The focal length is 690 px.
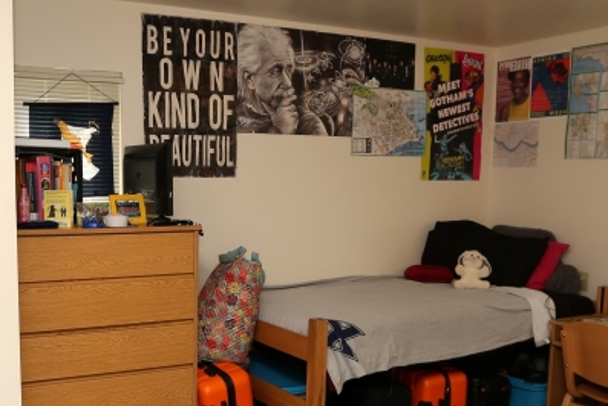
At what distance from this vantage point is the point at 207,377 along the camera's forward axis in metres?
3.29

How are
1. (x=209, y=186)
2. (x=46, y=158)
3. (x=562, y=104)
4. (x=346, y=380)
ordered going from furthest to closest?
(x=562, y=104)
(x=209, y=186)
(x=346, y=380)
(x=46, y=158)

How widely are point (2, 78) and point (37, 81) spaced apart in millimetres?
1206

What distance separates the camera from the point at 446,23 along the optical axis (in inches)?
178

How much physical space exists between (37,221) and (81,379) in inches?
28.1

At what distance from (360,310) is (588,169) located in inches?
79.5

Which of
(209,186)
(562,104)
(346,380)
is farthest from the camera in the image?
(562,104)

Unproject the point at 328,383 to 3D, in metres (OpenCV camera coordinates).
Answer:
(0.12, 0.96, 3.66)

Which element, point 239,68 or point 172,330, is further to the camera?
point 239,68

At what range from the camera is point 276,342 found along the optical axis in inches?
137

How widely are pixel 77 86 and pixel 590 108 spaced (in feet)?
10.5

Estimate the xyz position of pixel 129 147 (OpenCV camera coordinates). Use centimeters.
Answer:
(-96, -30, 368)

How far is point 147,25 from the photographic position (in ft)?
12.6

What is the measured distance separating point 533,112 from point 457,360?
1.84 metres

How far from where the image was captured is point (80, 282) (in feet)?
9.31

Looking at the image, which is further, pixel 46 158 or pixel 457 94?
pixel 457 94

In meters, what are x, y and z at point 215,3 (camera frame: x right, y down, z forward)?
(-0.51, -1.11, 3.89)

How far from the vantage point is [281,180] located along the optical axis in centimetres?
437

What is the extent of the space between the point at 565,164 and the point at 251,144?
2140 mm

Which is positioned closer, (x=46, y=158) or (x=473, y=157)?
(x=46, y=158)

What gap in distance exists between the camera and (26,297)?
2.72 meters

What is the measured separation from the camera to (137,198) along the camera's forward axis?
3.15 metres

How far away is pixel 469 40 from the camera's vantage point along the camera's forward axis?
16.7 feet
